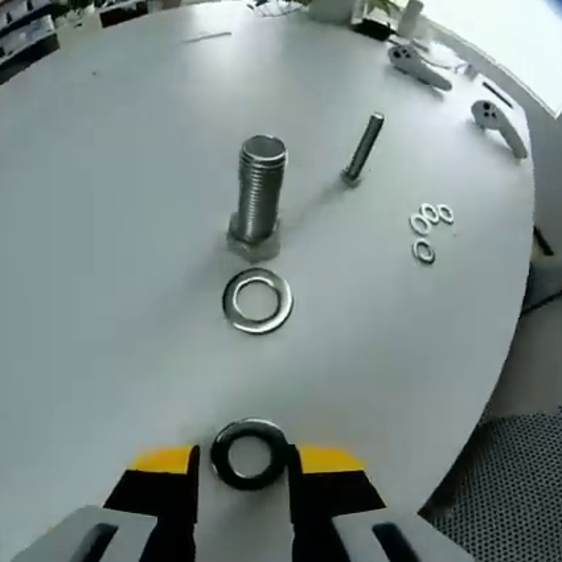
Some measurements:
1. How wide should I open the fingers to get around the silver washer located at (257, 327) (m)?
About 0.037 metres across.
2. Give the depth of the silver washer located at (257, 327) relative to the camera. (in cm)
I'd estimate 14.2 centimetres.
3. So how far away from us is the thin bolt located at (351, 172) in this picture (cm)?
About 16.6 centimetres.
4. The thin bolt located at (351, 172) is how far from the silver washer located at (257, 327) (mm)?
Best guess: 131 millimetres.
